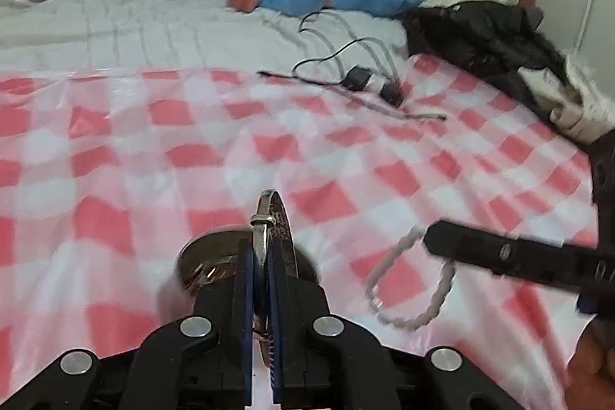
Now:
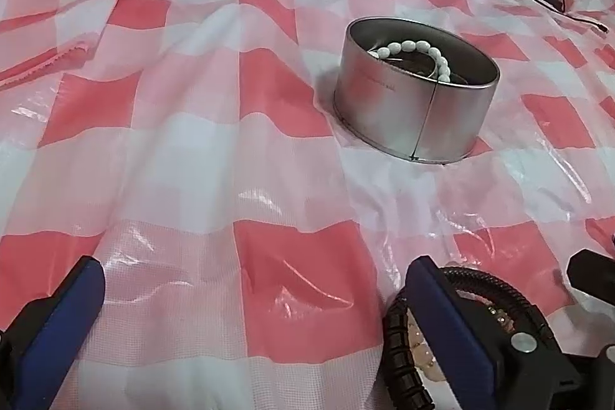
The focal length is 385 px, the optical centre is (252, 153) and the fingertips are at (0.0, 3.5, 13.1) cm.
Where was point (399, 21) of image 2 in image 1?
[221, 233]
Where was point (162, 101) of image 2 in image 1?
[34, 368]
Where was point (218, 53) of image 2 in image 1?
[66, 311]
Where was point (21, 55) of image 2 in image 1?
out of view
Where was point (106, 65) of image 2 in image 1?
out of view
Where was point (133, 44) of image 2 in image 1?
out of view
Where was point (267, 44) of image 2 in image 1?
[105, 278]
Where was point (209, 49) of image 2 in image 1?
[58, 307]
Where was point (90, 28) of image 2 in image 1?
out of view
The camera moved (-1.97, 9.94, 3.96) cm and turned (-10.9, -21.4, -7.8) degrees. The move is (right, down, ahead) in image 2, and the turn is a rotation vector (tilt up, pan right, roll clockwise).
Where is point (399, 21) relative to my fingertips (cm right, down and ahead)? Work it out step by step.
Match in image 1: (221, 233)
Lens distortion: too large to triangulate
Depth by eye ≈ 24.3 cm
Right of the camera ≈ 10.2 cm
Down from the camera ≈ -9.2 cm
Offset = (right, down, depth) - fingertips = (10.2, -9.2, 24.3) - (0.0, 3.5, 13.1) = (10.2, -12.7, 11.2) cm
Between the fingers? no
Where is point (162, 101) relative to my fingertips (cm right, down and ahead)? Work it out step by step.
Match in image 1: (34, 368)
Lens distortion: too large to triangulate
Depth by eye ≈ 18.6 cm
Right of the camera ≈ -4.5 cm
Down from the camera ≈ -2.6 cm
Offset = (right, down, depth) - fingertips = (-4.5, -2.6, 18.6) - (0.0, 3.5, 13.1) = (-4.5, -6.1, 5.5) cm
Between the fingers? no
